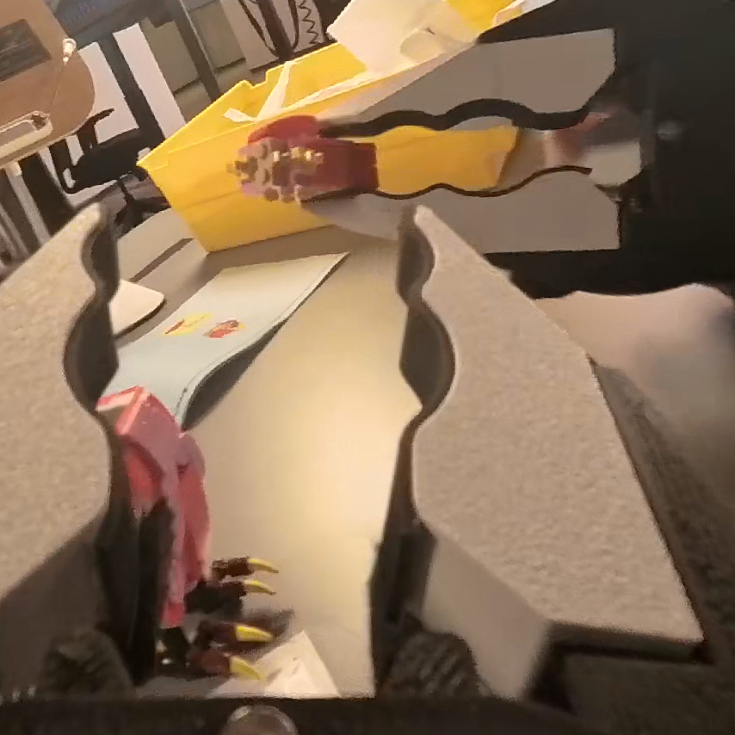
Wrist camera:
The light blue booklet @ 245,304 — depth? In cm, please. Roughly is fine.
about 47 centimeters

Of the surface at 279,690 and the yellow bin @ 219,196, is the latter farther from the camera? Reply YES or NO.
YES

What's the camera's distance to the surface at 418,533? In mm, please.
about 76 millimeters

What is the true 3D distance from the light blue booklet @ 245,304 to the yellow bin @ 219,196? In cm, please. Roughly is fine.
about 13 centimeters

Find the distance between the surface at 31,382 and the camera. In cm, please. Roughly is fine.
about 8 centimeters

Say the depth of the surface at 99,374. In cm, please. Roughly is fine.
about 10 centimeters

